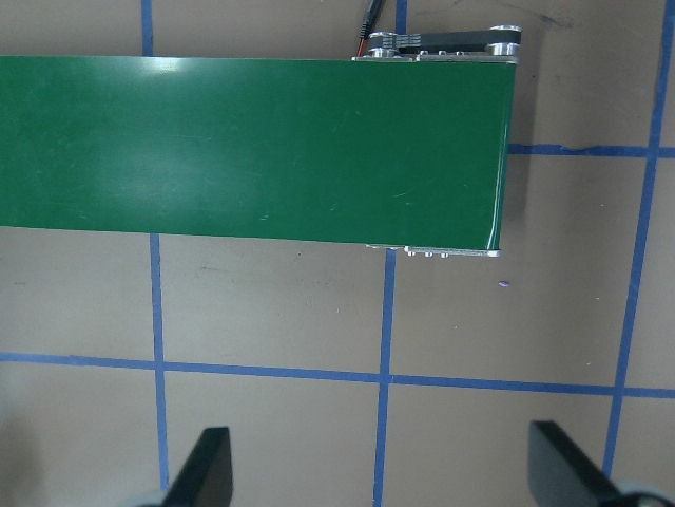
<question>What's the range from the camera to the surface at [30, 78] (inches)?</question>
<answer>Its depth is about 16 inches.</answer>
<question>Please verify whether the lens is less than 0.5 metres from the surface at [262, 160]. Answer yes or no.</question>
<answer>Yes.</answer>
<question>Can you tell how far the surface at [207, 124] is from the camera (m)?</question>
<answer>0.41 metres.</answer>
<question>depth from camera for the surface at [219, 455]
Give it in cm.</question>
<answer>13 centimetres.</answer>
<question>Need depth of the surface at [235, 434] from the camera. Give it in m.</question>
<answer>I'd say 0.55 metres.</answer>
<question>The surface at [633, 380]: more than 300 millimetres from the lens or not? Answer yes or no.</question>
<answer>Yes.</answer>
